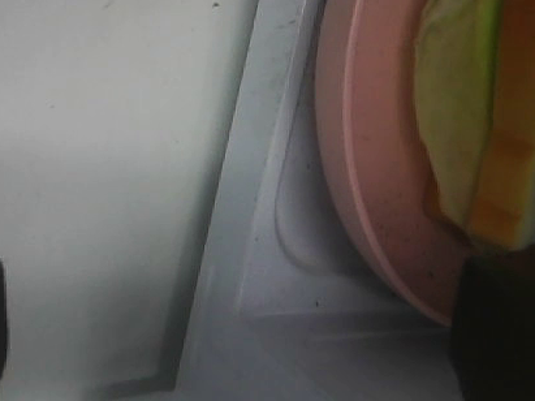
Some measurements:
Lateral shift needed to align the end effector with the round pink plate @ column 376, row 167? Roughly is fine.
Right 59 millimetres
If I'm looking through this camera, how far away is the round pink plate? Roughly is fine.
Approx. 256 millimetres
